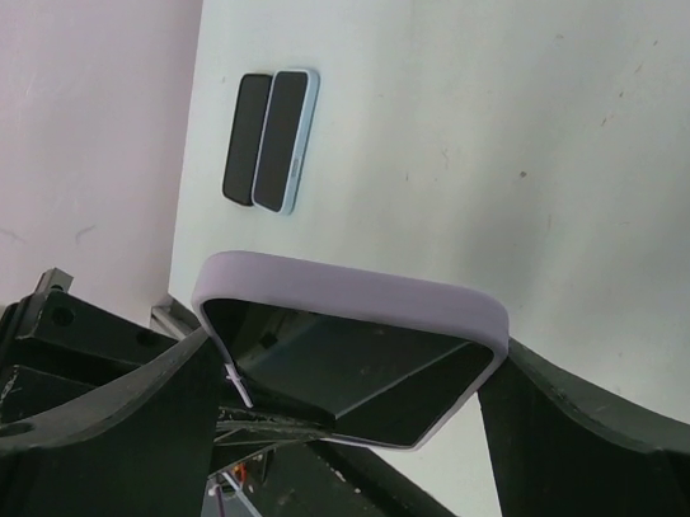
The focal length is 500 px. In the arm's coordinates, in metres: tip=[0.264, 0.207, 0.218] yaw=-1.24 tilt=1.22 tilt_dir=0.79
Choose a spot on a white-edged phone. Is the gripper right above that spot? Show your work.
White-edged phone: at (292, 98)
Where the gripper would land: (627, 331)
Offset right in the image ≈ -0.302 m
Offset up in the image ≈ 0.241 m
Image right, in the arm's axes = (cos(yaw), sin(yaw)) = (cos(-1.24), sin(-1.24)) = (0.325, -0.946)
Image up, in the arm's axes = (-sin(yaw), cos(yaw)) = (0.946, 0.325)
Move = offset right × image right + offset up × image up = -0.302 × (0.325, -0.946) + 0.241 × (0.946, 0.325) = (0.130, 0.364) m
New position = tip + move = (0.264, 0.207) + (0.130, 0.364) = (0.394, 0.571) m
Distance to move = √(0.130² + 0.364²) = 0.387 m
Lined up (within 0.02 m)? 0.387 ≥ 0.02, so no
